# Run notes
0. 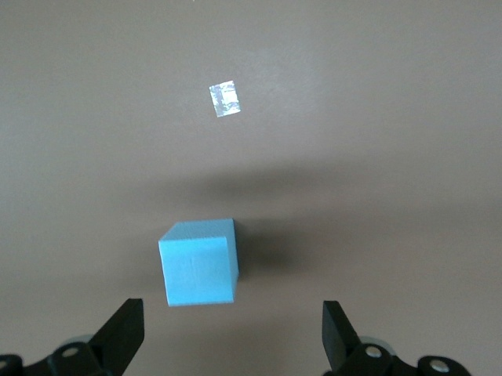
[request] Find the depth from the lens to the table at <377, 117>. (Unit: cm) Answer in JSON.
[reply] {"estimate_cm": 28.7}
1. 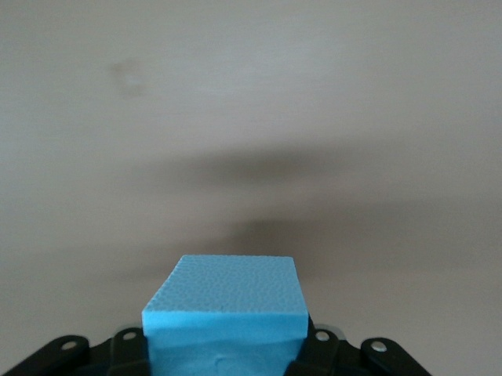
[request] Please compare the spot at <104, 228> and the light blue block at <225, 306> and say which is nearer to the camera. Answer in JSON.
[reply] {"estimate": "light blue block at <225, 306>"}
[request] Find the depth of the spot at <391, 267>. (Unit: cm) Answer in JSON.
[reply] {"estimate_cm": 27.2}
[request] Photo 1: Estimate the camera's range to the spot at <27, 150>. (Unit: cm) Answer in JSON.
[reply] {"estimate_cm": 25.1}
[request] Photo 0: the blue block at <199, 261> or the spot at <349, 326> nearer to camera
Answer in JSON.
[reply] {"estimate": "spot at <349, 326>"}
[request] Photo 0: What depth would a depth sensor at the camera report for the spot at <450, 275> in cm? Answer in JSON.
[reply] {"estimate_cm": 31.9}
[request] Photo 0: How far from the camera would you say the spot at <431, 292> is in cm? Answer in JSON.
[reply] {"estimate_cm": 32.3}
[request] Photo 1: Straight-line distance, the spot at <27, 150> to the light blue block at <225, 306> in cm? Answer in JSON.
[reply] {"estimate_cm": 23.9}
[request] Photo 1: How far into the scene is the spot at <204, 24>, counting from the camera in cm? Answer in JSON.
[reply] {"estimate_cm": 22.3}
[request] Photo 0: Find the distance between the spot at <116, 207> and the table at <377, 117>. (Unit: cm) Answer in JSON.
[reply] {"estimate_cm": 27.4}
